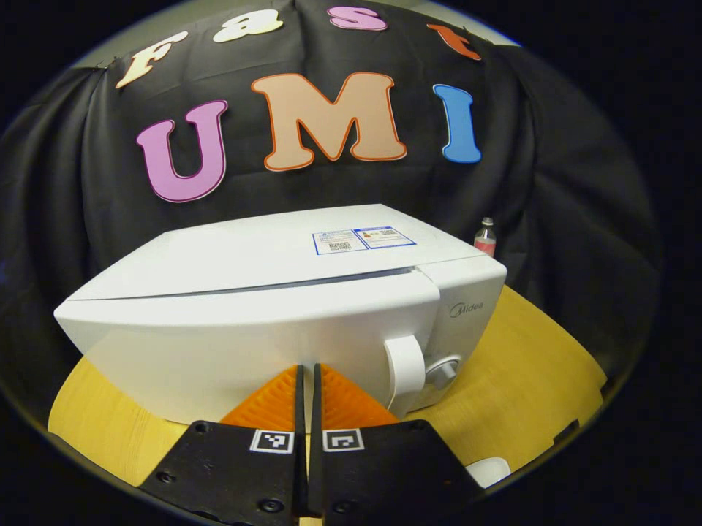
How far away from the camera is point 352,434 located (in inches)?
2.68

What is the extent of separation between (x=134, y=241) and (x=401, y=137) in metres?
0.794

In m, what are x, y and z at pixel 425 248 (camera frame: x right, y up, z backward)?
(0.060, 0.013, -0.179)

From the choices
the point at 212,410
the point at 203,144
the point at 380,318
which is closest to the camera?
the point at 380,318

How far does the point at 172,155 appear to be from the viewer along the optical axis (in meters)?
0.401

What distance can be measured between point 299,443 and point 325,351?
0.067 metres

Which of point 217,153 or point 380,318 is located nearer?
point 380,318

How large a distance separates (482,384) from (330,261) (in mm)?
314

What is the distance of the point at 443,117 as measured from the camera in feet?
1.564

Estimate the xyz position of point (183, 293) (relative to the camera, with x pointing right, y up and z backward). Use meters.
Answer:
(-0.104, -0.022, -0.118)

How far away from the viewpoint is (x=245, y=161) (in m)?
0.450

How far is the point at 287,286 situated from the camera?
5.07 inches

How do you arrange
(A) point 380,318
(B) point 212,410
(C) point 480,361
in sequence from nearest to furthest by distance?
1. (A) point 380,318
2. (B) point 212,410
3. (C) point 480,361

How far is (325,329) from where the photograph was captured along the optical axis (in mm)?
119

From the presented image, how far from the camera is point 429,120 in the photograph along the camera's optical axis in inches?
18.74

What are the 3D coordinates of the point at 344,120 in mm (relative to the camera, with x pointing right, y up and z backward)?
(3, 370, -446)

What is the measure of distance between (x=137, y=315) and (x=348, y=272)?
0.139 meters

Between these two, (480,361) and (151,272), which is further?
(480,361)

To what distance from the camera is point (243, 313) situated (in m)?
0.108

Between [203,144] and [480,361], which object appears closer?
[480,361]

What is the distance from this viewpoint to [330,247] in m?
0.182

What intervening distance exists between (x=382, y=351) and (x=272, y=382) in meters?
0.071

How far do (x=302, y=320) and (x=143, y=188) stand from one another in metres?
0.656
